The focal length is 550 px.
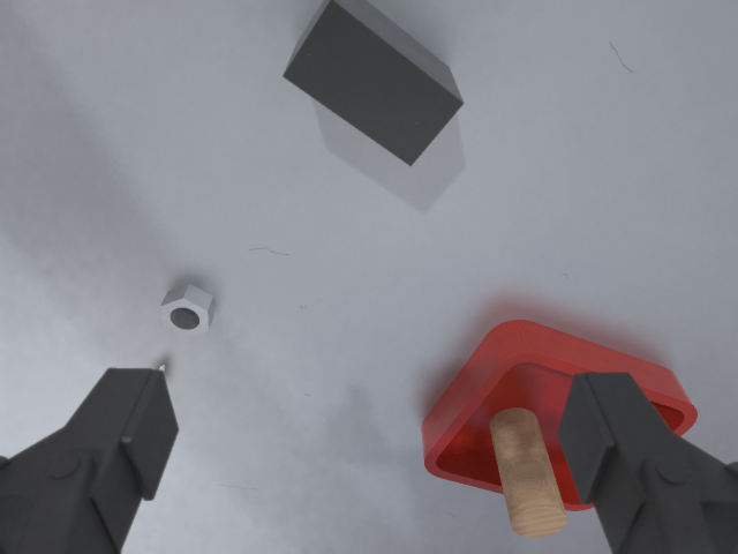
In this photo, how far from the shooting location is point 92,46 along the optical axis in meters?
0.236

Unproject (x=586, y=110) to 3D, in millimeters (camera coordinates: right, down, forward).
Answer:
(99, -76, 252)

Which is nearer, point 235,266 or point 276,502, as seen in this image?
point 235,266

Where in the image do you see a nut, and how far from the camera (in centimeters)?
[183,319], 31.9 centimeters

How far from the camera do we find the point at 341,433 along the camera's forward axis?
38.8cm

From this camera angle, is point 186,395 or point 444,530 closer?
point 186,395

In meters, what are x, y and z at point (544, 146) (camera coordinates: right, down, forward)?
(0.084, -0.062, 0.262)

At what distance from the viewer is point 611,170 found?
27.0 centimetres

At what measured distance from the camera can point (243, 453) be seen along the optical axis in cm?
40.2

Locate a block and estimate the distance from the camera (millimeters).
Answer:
[374,76], 198 millimeters

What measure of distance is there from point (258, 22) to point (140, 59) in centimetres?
5.5

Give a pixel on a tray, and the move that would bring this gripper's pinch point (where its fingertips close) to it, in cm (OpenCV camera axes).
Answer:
(532,396), offset (10.7, 5.2, 24.5)

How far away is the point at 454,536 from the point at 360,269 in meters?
0.288

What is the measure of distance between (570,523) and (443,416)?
0.640ft

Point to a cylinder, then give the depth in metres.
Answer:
[526, 474], 0.327 metres

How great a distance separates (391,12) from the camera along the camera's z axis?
0.228 m

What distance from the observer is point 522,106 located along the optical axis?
0.251m

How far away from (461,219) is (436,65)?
87mm

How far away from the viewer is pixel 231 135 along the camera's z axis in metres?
0.259

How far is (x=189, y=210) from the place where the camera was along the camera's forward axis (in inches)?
11.15

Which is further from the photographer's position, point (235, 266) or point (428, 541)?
point (428, 541)
